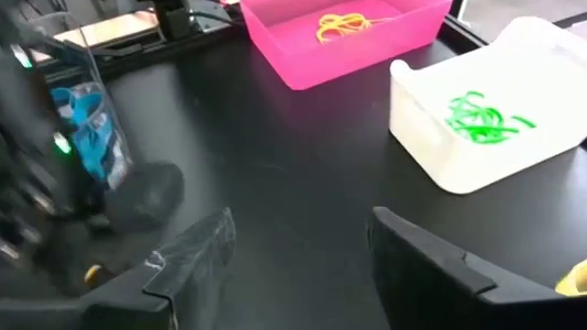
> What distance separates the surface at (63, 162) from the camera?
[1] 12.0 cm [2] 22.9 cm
[2] 22.9 cm
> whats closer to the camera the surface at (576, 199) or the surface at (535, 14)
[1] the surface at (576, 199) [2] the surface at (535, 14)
[1] the surface at (576, 199)
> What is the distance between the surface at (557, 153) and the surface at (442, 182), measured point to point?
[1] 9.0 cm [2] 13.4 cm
[2] 13.4 cm
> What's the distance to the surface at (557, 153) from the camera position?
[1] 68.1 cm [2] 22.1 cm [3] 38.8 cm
[3] 38.8 cm
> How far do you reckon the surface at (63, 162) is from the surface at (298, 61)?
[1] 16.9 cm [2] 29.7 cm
[2] 29.7 cm
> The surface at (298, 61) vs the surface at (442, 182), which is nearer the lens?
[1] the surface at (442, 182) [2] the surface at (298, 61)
[1] the surface at (442, 182)
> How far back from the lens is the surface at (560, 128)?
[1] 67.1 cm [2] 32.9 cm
[2] 32.9 cm
